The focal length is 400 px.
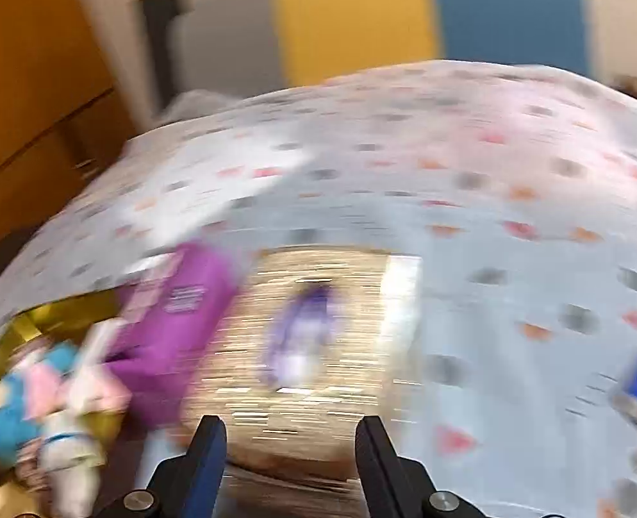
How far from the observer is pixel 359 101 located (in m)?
0.838

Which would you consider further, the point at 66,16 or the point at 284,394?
the point at 66,16

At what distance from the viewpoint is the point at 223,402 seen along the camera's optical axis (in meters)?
0.199

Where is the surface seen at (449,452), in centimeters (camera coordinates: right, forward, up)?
(9.7, 24.8, -13.5)

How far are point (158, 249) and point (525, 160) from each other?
1.689 feet

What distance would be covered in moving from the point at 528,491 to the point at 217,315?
0.253 m

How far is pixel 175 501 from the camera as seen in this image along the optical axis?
0.216ft

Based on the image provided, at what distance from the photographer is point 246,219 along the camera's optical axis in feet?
1.769

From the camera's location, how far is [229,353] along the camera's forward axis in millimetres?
225

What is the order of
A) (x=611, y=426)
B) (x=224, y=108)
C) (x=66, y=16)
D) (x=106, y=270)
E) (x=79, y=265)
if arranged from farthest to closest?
(x=66, y=16) → (x=224, y=108) → (x=79, y=265) → (x=106, y=270) → (x=611, y=426)

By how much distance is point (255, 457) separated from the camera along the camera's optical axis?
176 mm

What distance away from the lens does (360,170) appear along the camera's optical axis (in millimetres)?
605

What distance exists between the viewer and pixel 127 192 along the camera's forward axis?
685 mm

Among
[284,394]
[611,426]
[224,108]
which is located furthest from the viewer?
[224,108]

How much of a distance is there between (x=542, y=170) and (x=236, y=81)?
878 mm

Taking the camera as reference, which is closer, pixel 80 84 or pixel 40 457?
pixel 40 457

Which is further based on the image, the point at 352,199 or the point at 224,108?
the point at 224,108

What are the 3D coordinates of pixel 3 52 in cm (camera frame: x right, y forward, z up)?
(-104.0, 89.4, 77.8)

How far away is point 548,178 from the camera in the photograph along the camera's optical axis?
1.411 feet

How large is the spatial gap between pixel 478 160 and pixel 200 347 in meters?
0.462

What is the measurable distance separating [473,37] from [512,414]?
0.834m

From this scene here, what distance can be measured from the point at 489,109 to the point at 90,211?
2.536 ft

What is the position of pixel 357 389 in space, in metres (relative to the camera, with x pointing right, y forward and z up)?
(0.020, 0.193, -0.066)
